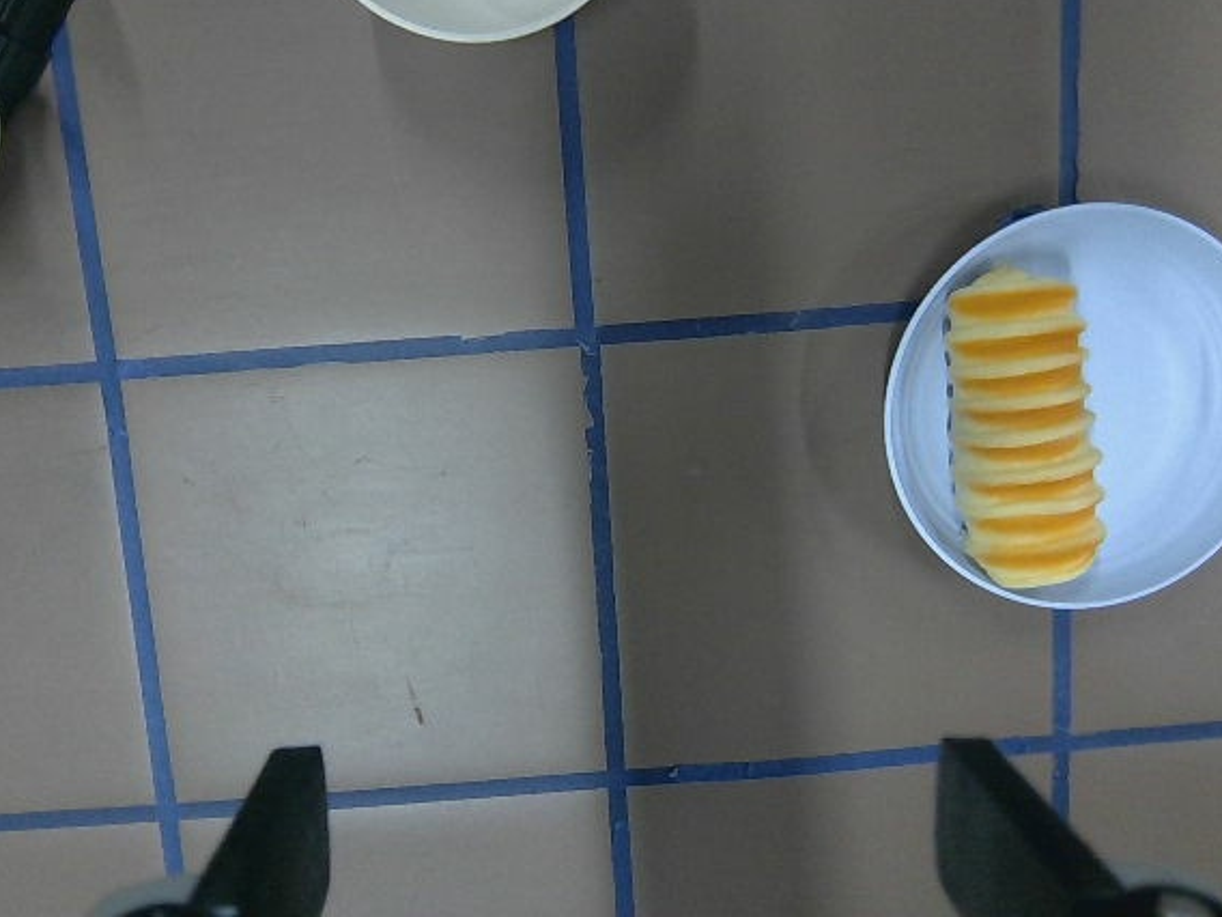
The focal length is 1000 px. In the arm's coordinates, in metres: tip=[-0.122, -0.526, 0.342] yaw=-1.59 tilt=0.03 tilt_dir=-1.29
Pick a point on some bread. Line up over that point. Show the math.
Bread: at (1027, 487)
Where the gripper would land: (560, 446)
Offset right in the image ~ 0.215 m
Offset up in the image ~ -0.019 m
Image right, in the arm's axes = (cos(yaw), sin(yaw)) = (cos(-1.59), sin(-1.59)) = (-0.019, -1.000)
Image up, in the arm's axes = (-sin(yaw), cos(yaw)) = (1.000, -0.019)
Move = offset right * image right + offset up * image up = 0.215 * (-0.019, -1.000) + (-0.019) * (1.000, -0.019) = (-0.023, -0.215) m
Goal = tip + move = (-0.122, -0.526) + (-0.023, -0.215) = (-0.145, -0.741) m
Distance to move = sqrt((-0.023)**2 + (-0.215)**2) = 0.216 m
Already lined up (within 0.02 m)? 0.216 >= 0.02, so no
